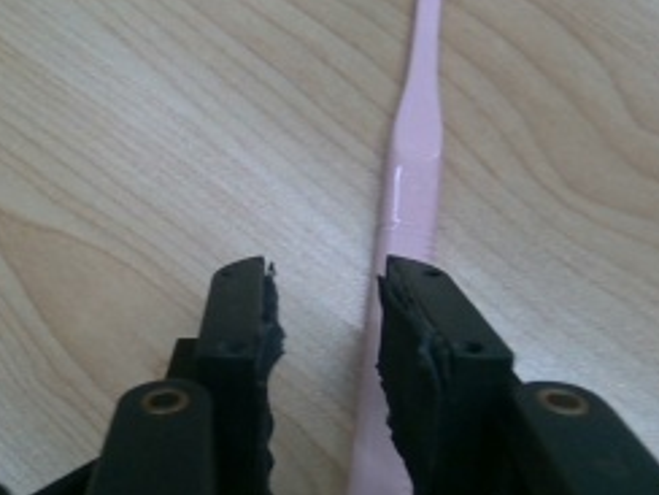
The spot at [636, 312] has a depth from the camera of 138 mm.
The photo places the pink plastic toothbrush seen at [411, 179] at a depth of 146 mm.
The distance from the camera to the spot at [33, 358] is 127 mm.
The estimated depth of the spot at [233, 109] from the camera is 151 mm.
